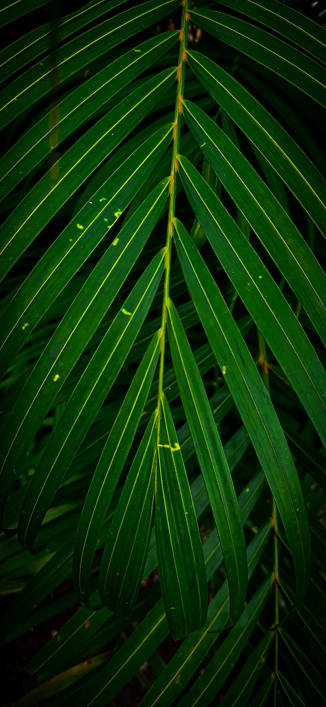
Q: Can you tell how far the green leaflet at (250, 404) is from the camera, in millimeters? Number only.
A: 340
